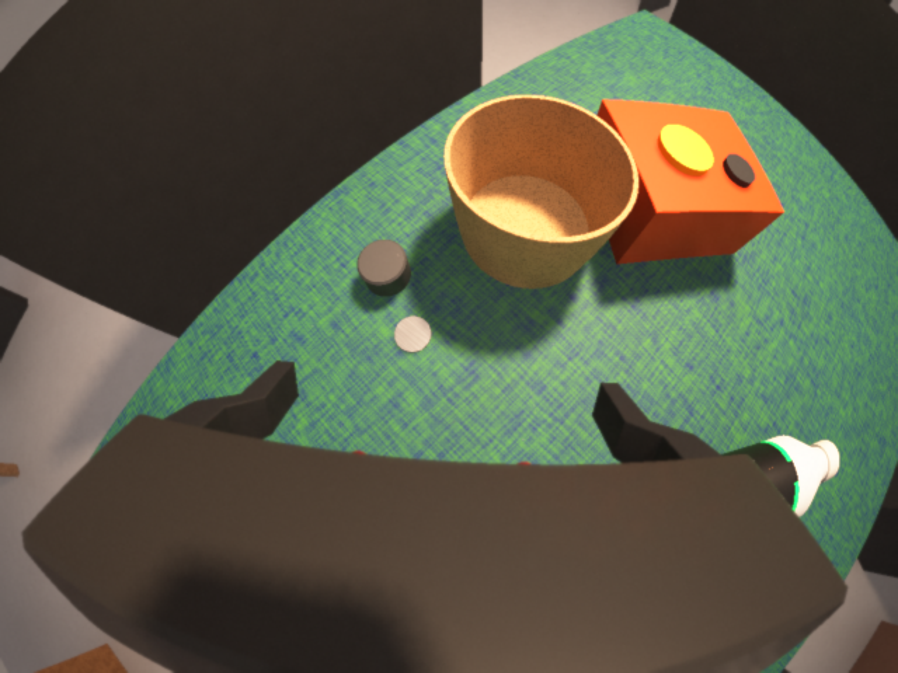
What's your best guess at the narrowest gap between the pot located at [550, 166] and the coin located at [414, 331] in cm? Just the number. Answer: 4.9
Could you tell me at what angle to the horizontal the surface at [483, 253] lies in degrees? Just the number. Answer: 84
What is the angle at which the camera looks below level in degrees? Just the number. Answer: 75
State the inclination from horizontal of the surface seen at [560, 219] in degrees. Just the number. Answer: 0
